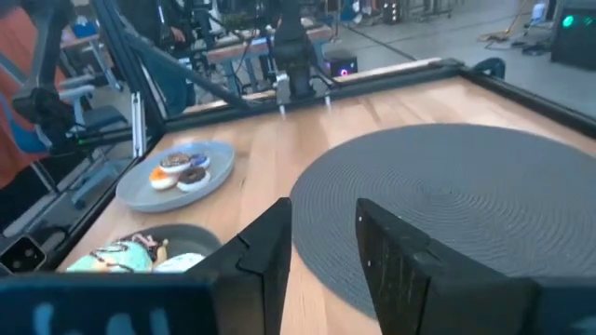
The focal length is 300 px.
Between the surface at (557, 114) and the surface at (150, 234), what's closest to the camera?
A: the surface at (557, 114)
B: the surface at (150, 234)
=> B
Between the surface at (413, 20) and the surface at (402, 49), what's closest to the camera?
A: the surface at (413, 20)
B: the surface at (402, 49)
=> B
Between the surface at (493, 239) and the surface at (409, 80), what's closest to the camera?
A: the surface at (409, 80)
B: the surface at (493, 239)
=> B
